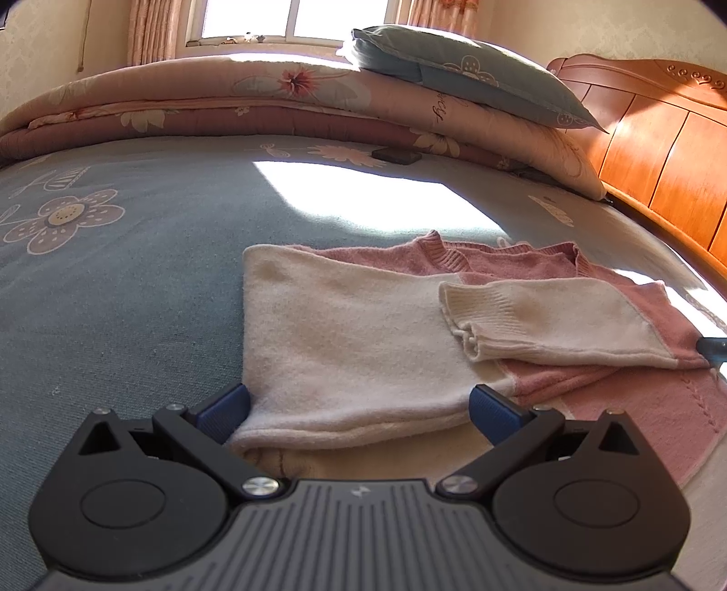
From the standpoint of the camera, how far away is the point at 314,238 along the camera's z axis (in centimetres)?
28.5

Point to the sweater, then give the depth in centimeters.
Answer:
(346, 345), 17.8 centimeters

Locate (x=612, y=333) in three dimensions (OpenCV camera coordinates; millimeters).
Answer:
(204, 22, 217)

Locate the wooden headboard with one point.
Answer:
(659, 149)

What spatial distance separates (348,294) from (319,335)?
4.7 cm

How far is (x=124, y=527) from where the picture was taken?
0.039m

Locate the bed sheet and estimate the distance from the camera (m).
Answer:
[114, 291], 0.187 m

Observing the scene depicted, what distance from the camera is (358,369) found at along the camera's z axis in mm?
167

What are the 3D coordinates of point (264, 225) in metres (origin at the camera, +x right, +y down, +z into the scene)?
(-0.087, -0.073, 0.292)

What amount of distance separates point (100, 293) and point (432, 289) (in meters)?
0.237

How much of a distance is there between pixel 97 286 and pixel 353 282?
0.613 ft

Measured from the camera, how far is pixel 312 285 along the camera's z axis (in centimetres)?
20.7

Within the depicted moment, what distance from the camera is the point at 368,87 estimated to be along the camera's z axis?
639 mm

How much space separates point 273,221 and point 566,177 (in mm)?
863

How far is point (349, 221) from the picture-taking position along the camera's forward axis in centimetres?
32.9

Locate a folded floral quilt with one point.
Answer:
[273,105]

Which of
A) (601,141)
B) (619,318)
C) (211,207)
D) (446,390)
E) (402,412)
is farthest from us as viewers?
(601,141)

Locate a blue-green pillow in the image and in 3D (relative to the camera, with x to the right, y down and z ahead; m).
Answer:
(473,72), at (0.265, -0.544, 0.618)

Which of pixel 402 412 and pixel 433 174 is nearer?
pixel 402 412

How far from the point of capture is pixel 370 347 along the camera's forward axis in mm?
181

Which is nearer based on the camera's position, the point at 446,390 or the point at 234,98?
the point at 446,390

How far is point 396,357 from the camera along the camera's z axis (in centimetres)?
17.9
